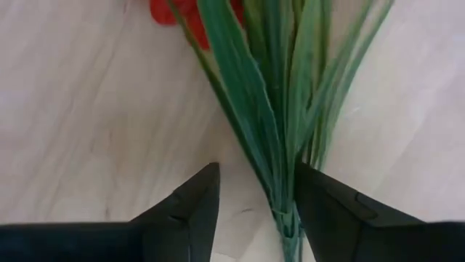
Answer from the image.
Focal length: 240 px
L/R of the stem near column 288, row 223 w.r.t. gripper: right
